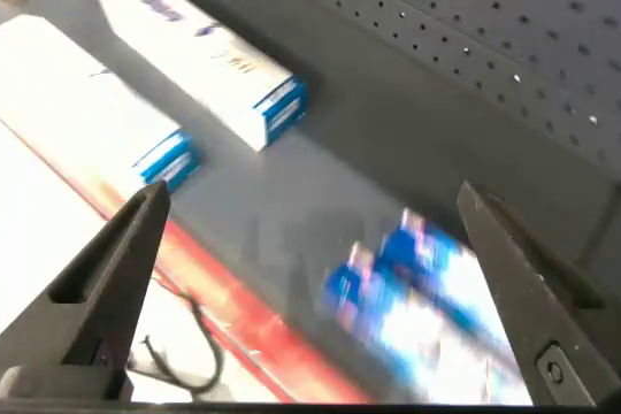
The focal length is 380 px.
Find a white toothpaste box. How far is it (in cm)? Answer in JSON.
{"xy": [239, 84], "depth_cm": 32.4}
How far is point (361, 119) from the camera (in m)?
0.369
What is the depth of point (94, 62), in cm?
34.1
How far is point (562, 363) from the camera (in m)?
0.078
